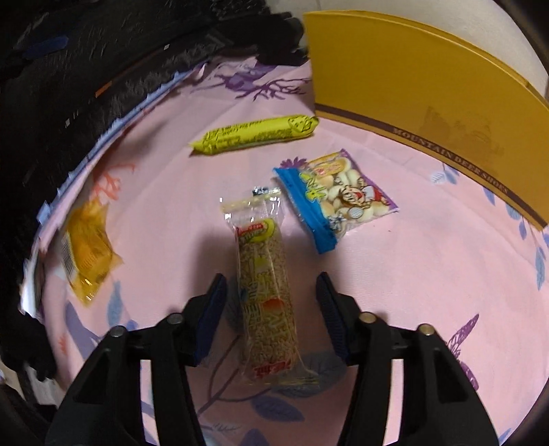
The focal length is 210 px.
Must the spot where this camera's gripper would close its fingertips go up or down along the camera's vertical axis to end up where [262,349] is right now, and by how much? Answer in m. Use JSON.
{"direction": "down", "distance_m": 0.025}

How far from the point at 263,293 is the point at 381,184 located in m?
0.126

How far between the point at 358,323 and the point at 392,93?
0.178 m

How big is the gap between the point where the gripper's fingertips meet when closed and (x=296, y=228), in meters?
0.042

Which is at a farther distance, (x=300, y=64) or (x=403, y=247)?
(x=300, y=64)

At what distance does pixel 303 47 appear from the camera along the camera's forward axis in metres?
0.287

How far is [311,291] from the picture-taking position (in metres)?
0.126

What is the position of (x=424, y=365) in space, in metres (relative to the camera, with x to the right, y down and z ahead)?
(0.052, 0.048, 0.045)

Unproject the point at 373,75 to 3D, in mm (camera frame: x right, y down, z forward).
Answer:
(86, -127, 131)

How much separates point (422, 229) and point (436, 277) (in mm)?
38

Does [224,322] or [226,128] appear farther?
[226,128]

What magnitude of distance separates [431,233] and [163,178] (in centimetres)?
26.1

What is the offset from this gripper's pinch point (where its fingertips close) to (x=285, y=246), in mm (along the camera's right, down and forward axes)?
(8, -22, 15)

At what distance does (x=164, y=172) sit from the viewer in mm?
215

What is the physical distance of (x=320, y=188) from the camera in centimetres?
14.2

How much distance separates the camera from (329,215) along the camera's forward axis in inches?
5.20

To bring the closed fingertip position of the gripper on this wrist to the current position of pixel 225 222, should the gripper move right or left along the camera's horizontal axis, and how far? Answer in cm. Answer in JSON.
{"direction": "left", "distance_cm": 3.8}

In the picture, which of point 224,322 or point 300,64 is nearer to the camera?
point 224,322

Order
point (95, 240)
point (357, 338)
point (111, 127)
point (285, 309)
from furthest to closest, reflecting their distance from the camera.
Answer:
point (111, 127) > point (95, 240) > point (285, 309) > point (357, 338)

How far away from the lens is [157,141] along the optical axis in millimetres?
257

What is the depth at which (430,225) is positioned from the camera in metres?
0.128

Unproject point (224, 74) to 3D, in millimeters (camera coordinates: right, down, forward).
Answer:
(-94, -295, 331)

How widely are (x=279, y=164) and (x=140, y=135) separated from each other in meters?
0.257

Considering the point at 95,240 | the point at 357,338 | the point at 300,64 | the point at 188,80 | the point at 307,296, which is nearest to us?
the point at 357,338

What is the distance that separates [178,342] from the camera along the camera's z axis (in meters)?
0.066

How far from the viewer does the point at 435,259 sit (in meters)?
0.115
